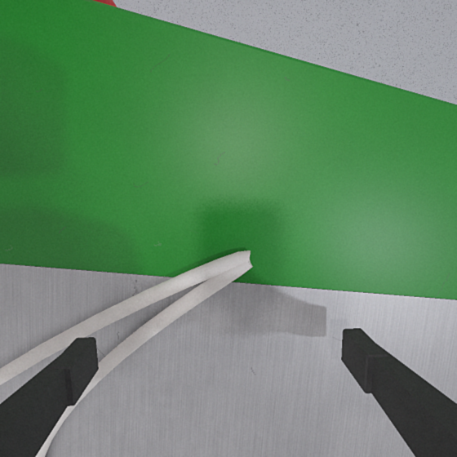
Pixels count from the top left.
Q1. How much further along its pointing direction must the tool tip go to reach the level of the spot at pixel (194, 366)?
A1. 0.020 meters

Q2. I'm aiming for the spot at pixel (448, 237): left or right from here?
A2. right

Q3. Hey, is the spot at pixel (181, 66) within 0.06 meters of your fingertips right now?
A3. no

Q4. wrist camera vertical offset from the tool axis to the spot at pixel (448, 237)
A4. 0.042 meters up

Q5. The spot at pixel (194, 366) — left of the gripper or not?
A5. yes

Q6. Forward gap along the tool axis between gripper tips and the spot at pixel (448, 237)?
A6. 0.015 meters

